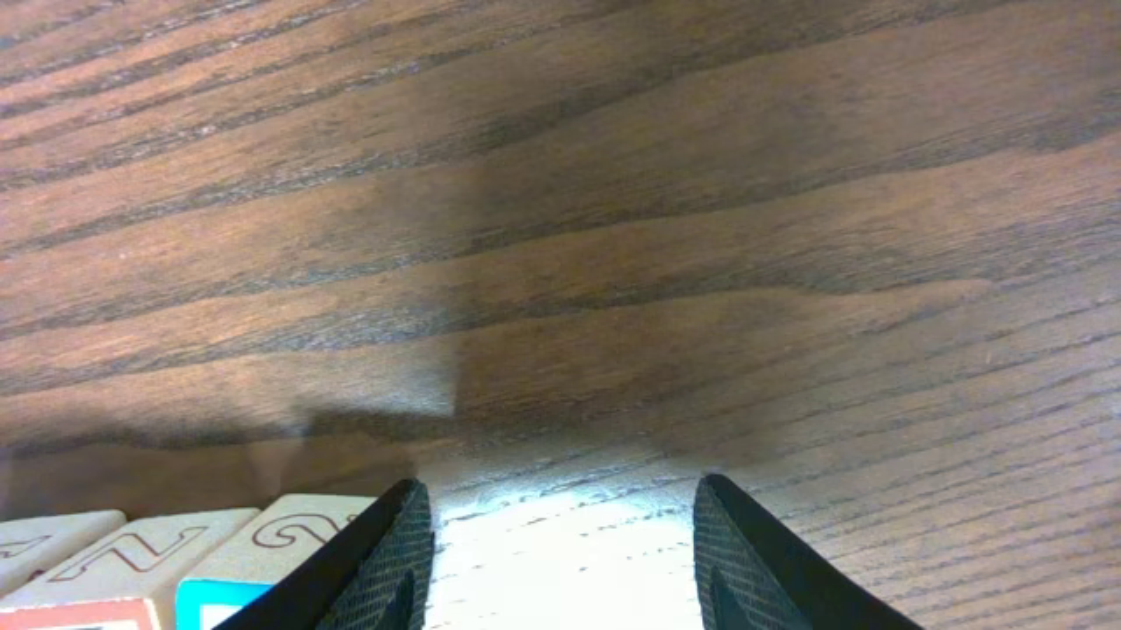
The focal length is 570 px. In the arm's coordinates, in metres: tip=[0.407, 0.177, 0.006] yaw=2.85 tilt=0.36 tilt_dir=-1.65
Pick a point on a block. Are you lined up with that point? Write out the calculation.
Block: at (107, 592)
Where the gripper would land: (561, 484)
Gap right in the picture ≈ -0.070 m
Gap up in the picture ≈ -0.008 m
Picture right, in the arm's axes = (cos(yaw), sin(yaw)) = (cos(2.85), sin(2.85)) = (-0.958, 0.287)
Picture up, in the arm's axes = (-sin(yaw), cos(yaw)) = (-0.287, -0.958)
Move = gap right × picture right + gap up × picture up = -0.070 × (-0.958, 0.287) + (-0.008) × (-0.287, -0.958) = (0.069, -0.012) m
New position = tip + move = (0.407, 0.177) + (0.069, -0.012) = (0.476, 0.165) m
Distance to move = √(0.069² + (-0.012)²) = 0.070 m
Lined up (within 0.02 m)? 0.070 ≥ 0.02, so no
